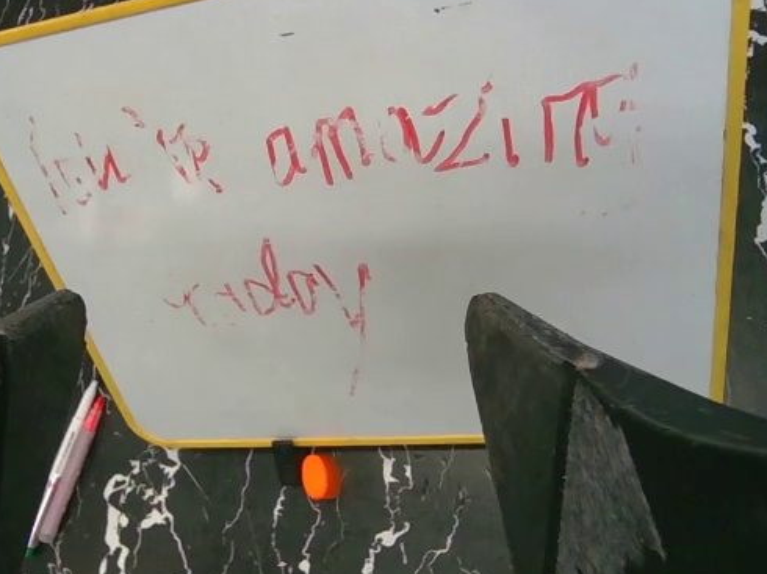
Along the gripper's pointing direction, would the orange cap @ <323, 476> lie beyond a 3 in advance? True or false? false
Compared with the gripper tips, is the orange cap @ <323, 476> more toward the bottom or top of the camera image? bottom
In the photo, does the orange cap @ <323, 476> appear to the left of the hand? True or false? false
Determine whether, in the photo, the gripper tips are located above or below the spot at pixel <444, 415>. above
